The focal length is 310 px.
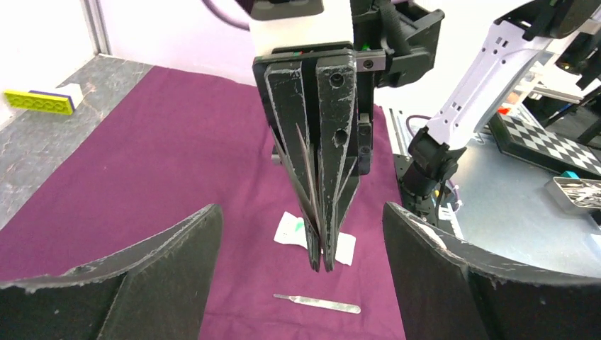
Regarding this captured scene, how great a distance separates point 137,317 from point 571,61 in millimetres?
1646

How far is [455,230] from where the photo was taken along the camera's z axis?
0.586 m

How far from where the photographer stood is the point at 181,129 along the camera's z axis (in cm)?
61.1

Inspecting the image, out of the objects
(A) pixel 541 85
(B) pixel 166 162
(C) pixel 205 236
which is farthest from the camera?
(A) pixel 541 85

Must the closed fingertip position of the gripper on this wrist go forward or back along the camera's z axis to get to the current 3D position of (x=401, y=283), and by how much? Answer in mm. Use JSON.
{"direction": "back", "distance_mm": 31}

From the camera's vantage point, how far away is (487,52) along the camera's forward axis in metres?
0.432

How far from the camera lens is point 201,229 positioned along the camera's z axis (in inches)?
4.60

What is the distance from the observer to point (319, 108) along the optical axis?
0.176m

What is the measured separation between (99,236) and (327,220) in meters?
0.390

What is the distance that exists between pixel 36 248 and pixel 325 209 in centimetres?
42.5

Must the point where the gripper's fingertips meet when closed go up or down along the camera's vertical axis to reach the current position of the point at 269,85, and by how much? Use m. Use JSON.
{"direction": "up", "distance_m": 0.067}

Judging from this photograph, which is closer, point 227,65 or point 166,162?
point 166,162

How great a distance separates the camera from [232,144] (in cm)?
61.5

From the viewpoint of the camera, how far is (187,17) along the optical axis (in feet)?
2.344

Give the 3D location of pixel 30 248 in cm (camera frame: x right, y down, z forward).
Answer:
(-35.6, 10.0, 39.2)

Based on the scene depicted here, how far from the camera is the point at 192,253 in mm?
107

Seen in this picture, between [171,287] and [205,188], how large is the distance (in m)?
0.450

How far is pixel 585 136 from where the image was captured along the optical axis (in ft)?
9.569

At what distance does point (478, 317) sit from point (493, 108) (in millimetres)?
498

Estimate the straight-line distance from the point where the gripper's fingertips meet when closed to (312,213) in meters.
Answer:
0.036

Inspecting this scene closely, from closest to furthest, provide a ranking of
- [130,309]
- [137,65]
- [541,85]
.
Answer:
[130,309]
[137,65]
[541,85]

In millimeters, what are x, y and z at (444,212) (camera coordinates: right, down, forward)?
(279, 83, 616)

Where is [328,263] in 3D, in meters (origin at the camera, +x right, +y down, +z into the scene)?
(0.014, 0.055, 0.184)

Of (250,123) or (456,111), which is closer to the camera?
(456,111)

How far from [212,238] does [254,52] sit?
72.3 cm

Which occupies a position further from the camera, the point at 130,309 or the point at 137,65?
the point at 137,65

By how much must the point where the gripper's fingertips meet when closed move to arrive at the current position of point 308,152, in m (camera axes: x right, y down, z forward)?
(0.004, -0.030, 0.036)
